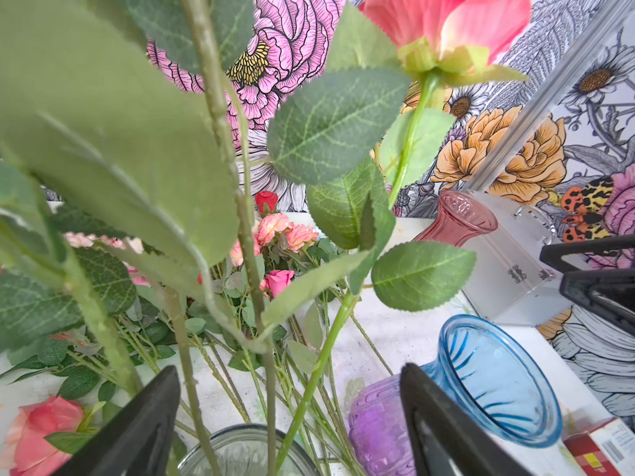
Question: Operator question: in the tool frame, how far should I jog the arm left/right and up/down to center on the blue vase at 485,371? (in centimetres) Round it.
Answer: To line the gripper up with the blue vase at 485,371 in its own frame, it should move 19 cm to the right and 15 cm down.

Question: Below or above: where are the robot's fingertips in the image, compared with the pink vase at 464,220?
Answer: In the image, the robot's fingertips are below the pink vase at 464,220.

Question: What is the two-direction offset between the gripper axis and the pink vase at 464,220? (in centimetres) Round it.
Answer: The in-plane displacement from the gripper axis to the pink vase at 464,220 amounts to 27 cm to the right and 9 cm down.

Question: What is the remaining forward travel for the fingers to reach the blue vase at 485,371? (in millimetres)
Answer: Estimated 115 mm.

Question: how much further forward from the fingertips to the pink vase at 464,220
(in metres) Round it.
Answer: 0.32 m or so.

